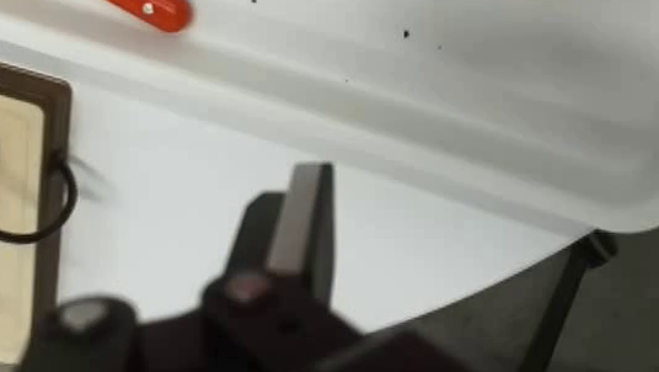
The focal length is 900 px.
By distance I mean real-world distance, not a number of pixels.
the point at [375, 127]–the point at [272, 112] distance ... 4.3cm
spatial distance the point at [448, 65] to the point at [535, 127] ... 4.4cm
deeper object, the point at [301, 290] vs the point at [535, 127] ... the point at [535, 127]
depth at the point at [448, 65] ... 36.6cm
